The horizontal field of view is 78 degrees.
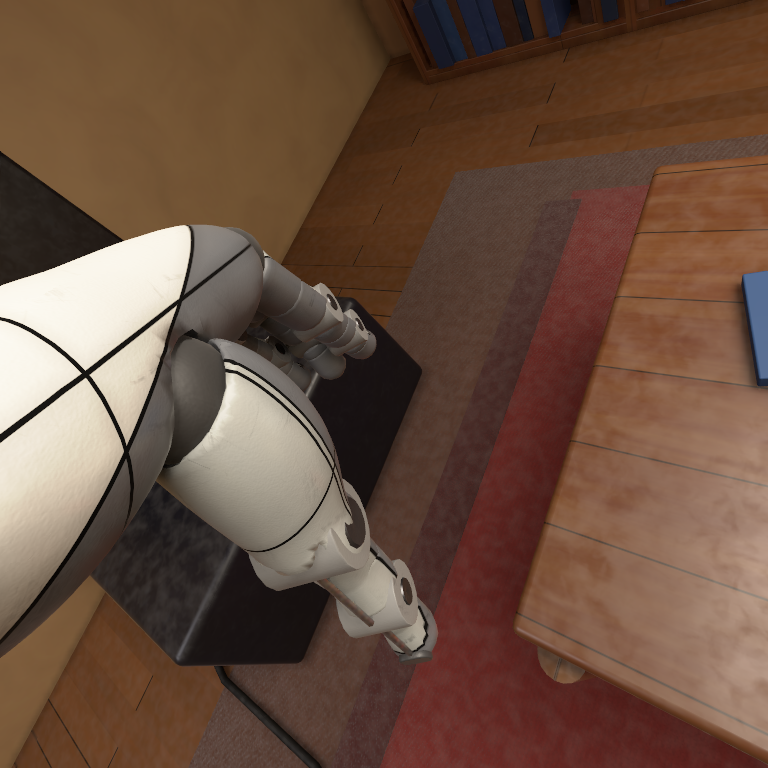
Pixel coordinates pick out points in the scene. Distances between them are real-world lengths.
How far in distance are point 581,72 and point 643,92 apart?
39.0 cm

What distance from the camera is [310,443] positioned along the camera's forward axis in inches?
3.75

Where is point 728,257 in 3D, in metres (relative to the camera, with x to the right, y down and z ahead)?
(0.564, -0.207, 0.775)

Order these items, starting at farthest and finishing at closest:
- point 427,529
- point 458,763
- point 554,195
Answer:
point 554,195 → point 427,529 → point 458,763

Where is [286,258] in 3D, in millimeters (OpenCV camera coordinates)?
(-596, -767, 2895)

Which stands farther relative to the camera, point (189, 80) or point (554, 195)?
point (189, 80)

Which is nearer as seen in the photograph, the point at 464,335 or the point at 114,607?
the point at 464,335

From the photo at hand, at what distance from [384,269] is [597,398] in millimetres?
1754

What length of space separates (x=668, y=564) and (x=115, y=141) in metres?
2.515

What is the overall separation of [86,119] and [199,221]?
611 millimetres

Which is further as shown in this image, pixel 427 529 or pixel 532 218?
pixel 532 218

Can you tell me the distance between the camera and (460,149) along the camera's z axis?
8.217ft

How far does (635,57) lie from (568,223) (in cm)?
95.8

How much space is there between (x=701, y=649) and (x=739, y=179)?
29.87 inches

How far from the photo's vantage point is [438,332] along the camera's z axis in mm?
2028

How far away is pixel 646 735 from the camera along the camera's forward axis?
1.143 metres

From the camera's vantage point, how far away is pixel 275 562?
10.3cm

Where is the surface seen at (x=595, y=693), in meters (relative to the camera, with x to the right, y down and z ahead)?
(0.547, 0.801, 1.226)

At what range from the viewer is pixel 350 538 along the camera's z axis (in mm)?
110

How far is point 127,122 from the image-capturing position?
2.120 meters

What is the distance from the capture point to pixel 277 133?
2.729m

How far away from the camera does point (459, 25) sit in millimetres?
2530

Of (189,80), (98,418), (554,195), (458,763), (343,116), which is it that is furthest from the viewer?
(343,116)
